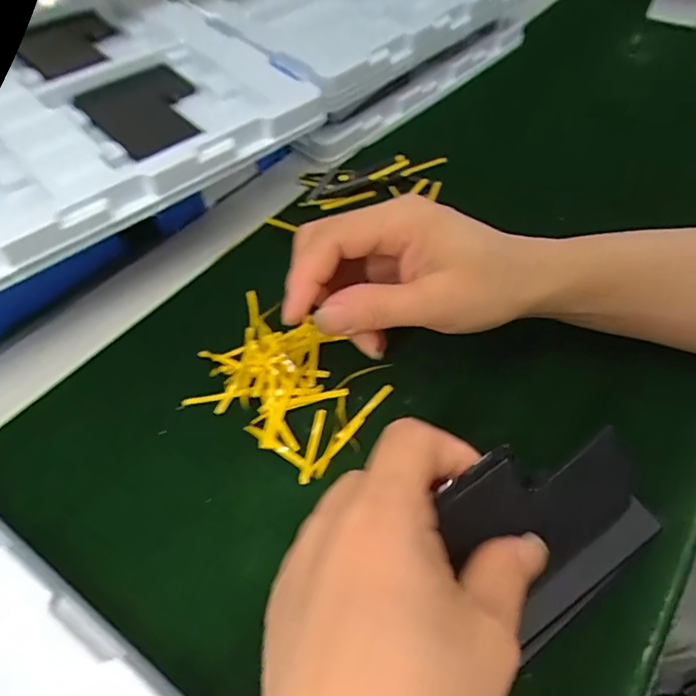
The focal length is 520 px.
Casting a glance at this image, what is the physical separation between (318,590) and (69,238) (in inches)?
7.83

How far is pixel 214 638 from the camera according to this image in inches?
8.26

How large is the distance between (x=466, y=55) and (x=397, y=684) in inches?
19.11

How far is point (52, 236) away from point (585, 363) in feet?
0.908

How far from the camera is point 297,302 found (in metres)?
0.228

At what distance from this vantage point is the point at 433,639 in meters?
0.134

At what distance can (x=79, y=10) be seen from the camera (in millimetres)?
380

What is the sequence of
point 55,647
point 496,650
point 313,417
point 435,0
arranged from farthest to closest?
point 435,0
point 313,417
point 55,647
point 496,650

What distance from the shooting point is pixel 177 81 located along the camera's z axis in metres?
0.319

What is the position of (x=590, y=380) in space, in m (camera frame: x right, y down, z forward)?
(0.132, 0.018, 0.282)

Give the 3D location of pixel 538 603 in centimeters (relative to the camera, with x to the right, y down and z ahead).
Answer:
(7.7, 10.4, 20.9)

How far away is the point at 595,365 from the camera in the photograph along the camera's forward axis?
0.284 metres

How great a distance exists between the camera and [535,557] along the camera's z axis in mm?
185

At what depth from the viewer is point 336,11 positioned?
45.3cm

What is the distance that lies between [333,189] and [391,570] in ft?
0.958

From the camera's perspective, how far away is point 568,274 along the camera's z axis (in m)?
0.246

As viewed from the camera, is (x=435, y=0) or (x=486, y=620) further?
(x=435, y=0)

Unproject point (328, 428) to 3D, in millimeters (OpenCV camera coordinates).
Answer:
(-10, 42, 267)

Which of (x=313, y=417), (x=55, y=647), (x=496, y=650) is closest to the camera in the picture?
(x=496, y=650)

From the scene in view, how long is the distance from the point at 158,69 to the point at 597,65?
0.393 m

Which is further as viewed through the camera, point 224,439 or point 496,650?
point 224,439

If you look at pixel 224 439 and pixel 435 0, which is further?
pixel 435 0

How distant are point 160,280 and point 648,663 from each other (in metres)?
0.337
